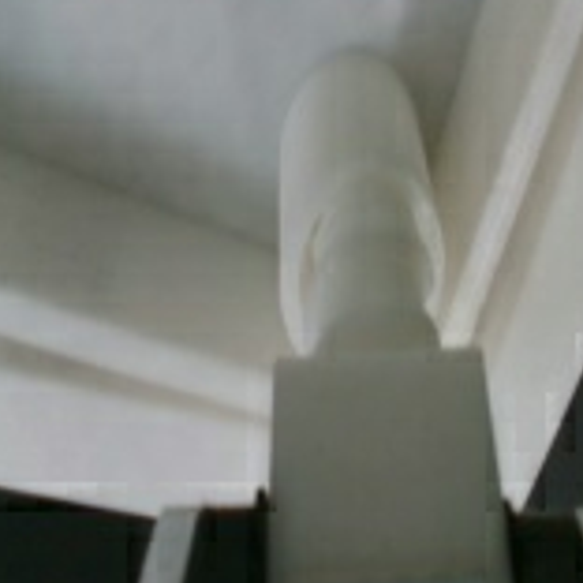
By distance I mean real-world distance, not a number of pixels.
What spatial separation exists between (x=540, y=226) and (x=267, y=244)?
64 millimetres

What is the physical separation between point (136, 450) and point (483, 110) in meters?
0.084

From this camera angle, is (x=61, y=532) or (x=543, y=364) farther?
(x=61, y=532)

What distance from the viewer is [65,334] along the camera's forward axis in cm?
12.2

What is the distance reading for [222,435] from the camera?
132 mm

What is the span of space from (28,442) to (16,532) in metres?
0.063

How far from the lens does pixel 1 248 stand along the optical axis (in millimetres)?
124

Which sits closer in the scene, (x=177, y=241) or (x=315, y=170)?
(x=315, y=170)

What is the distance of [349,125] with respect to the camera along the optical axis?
0.375ft

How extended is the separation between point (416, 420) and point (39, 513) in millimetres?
141

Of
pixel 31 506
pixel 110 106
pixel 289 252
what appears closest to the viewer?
pixel 289 252

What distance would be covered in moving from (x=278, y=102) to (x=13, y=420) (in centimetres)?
6.6

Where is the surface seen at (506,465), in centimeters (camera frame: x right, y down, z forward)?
(5.0, 2.3, 13.4)

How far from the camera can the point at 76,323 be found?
122mm

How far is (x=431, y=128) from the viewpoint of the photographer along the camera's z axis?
0.134 m

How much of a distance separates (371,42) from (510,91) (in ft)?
0.105

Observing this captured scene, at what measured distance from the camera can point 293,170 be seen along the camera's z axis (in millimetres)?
121

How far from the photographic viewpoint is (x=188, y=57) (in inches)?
4.99

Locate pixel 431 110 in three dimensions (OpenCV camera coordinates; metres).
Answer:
(0.032, -0.023, 0.132)

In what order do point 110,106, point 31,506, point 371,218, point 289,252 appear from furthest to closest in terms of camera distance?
point 31,506, point 110,106, point 289,252, point 371,218

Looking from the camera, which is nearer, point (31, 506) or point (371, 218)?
point (371, 218)

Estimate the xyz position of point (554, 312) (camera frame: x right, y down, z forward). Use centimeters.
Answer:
(5.4, 0.2, 11.8)

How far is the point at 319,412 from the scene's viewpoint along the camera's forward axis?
0.075m
